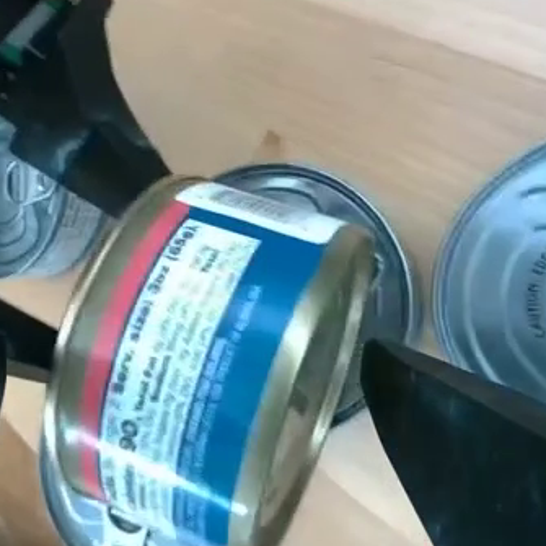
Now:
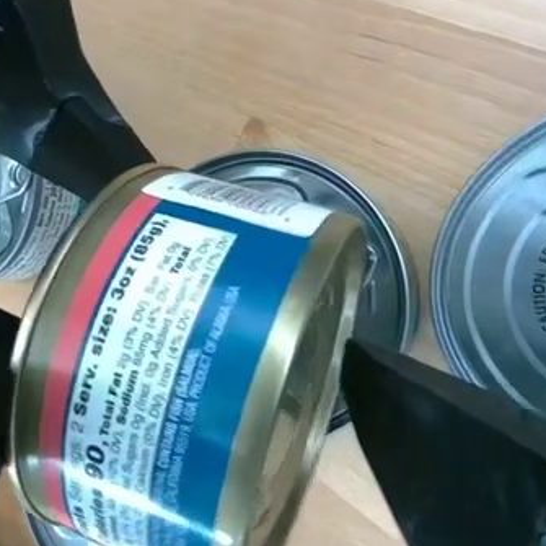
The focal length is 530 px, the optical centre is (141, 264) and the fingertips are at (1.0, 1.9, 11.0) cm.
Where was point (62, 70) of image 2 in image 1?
[96, 97]
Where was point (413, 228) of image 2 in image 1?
[417, 239]
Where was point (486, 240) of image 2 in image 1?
[484, 252]
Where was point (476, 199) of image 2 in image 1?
[476, 214]
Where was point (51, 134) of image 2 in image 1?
[83, 153]
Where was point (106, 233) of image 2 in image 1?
[143, 236]
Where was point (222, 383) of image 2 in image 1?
[244, 370]
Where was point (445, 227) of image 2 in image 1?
[447, 239]
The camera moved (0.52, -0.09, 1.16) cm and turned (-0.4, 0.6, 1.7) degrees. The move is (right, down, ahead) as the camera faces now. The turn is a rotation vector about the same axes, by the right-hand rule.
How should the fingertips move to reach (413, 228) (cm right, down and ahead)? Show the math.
Same point in image 1: (417, 239)
Lens distortion: small
With the camera's turn undone = (417, 239) rotated by (0.4, -0.6, -1.7) degrees = (409, 227)
Parallax in x = 409 - 413 = -4 px, too small to triangulate
Depth by eye ~ 15.5 cm
Right of the camera = (x - centre x) * depth / focal length = (413 - 141) * 15.5 / 530 = 8.0 cm
Down from the camera = (y - centre y) * depth / focal length = (228 - 264) * 15.5 / 530 = -1.1 cm
Offset = (right, down, depth) - fingertips = (8.0, -1.1, 15.5) - (1.0, 1.9, 11.0) = (7.0, -3.0, 4.5) cm
Would closing now pinch that exact spot? no
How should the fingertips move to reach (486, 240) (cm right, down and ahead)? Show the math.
Same point in image 1: (484, 252)
Lens distortion: small
With the camera's turn undone = (484, 252) rotated by (0.4, -0.6, -1.7) degrees = (476, 238)
Parallax in x = 476 - 486 = -10 px
Pixels from centre = 476 - 141 = 335 px
Depth = (focal length * move right - pixels from centre * move ahead) / parallax = (530 * 0.52 - 335 * 1.16) / (-10) = (275.6 - 388.6) / (-10) = -113 / (-10) = 11.3 cm
Right of the camera = (x - centre x) * depth / focal length = (486 - 141) * 11.3 / 530 = 7.4 cm
Down from the camera = (y - centre y) * depth / focal length = (240 - 264) * 11.3 / 530 = -0.5 cm
Offset = (right, down, depth) - fingertips = (7.4, -0.5, 11.3) - (1.0, 1.9, 11.0) = (6.4, -2.4, 0.3) cm
Would closing now pinch that exact spot? no
